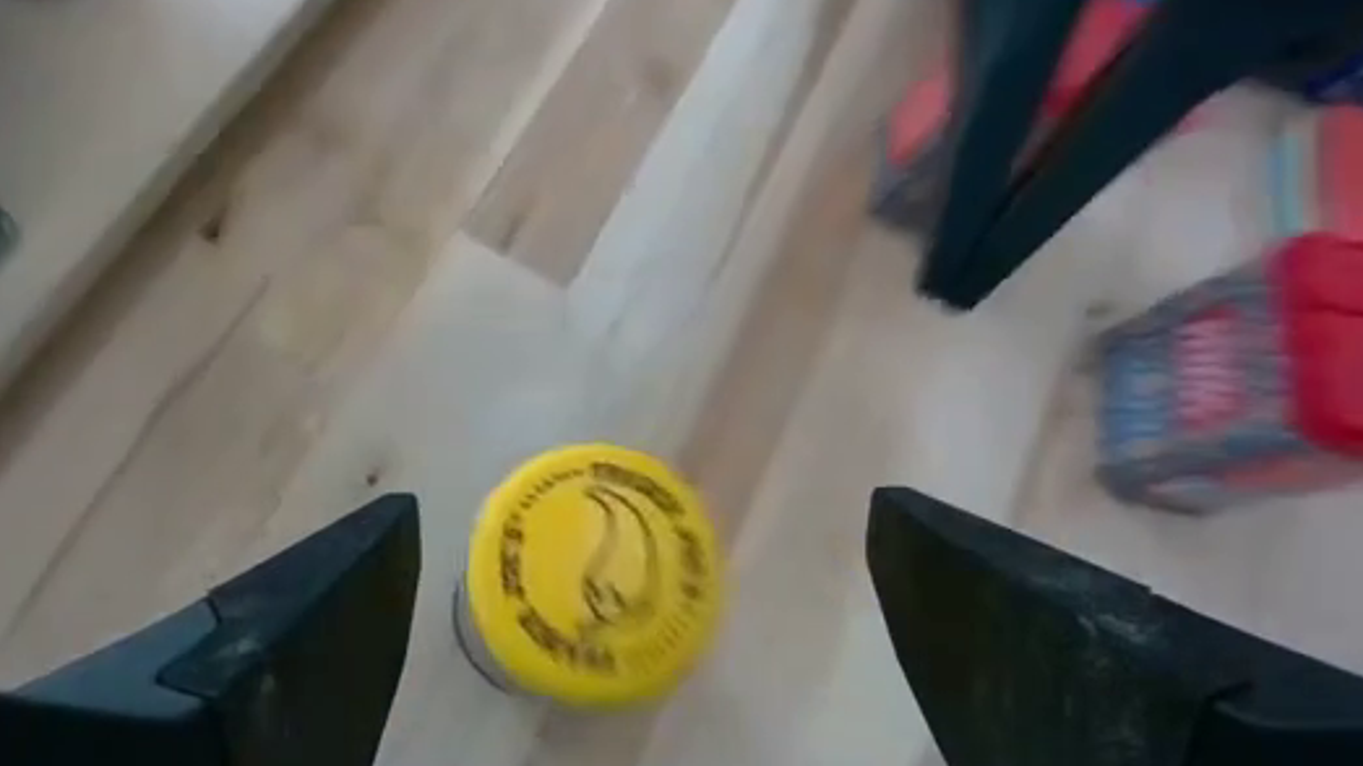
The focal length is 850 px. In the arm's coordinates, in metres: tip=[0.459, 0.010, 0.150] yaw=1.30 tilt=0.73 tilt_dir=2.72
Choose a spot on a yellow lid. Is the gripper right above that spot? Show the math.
Yellow lid: pixel (595, 553)
Where the gripper would land: (582, 578)
Gap right in the picture ≈ 0.002 m
Gap up in the picture ≈ 0.005 m
Picture right, in the arm's axes = (cos(yaw), sin(yaw)) = (cos(1.30), sin(1.30)) = (0.267, 0.964)
Picture up, in the arm's axes = (-sin(yaw), cos(yaw)) = (-0.964, 0.267)
Move = gap right × picture right + gap up × picture up = 0.002 × (0.267, 0.964) + 0.005 × (-0.964, 0.267) = (-0.004, 0.003) m
Goal = tip + move = (0.459, 0.010) + (-0.004, 0.003) = (0.455, 0.013) m
Distance to move = √((-0.004)² + 0.003²) = 0.005 m
Lined up (within 0.02 m)? 0.005 < 0.02, so yes
